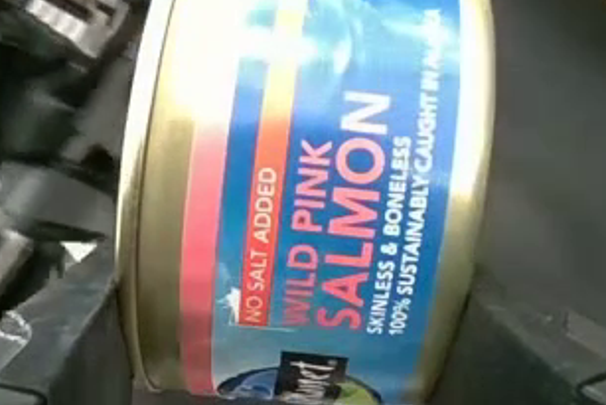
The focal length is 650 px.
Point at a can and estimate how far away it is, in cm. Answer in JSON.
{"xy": [312, 113], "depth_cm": 7.6}
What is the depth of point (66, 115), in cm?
23.6
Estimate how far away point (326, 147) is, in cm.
7.6
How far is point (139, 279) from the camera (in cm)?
8.4
